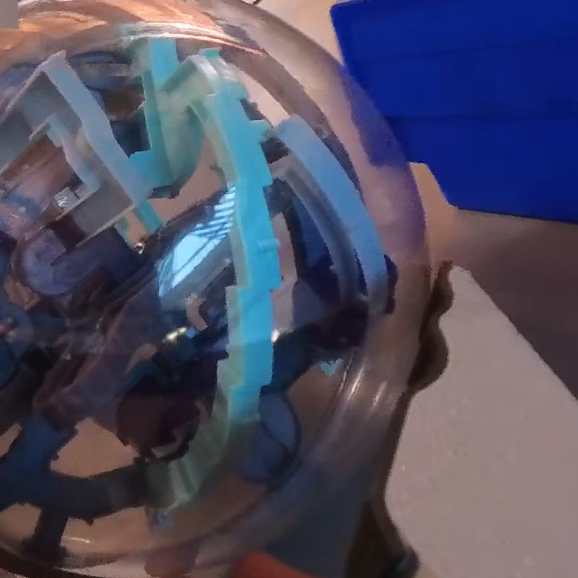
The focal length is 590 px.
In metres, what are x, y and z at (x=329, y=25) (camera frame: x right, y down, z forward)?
(0.026, -0.234, 0.558)

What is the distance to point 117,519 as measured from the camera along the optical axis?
4.45 inches

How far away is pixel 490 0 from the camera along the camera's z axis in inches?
7.34

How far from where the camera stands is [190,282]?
0.375ft

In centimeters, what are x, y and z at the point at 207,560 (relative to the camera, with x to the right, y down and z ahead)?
(-1.8, 5.6, 12.1)

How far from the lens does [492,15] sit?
0.625 feet

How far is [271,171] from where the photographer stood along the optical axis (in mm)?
120

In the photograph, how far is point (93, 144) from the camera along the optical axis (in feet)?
0.371

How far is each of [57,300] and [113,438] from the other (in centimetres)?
3.0

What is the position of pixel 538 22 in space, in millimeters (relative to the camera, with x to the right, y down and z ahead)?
(63, -72, 185)

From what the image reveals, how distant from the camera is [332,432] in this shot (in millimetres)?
125

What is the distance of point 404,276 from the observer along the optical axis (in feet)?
0.432

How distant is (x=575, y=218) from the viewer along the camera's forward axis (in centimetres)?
24.2
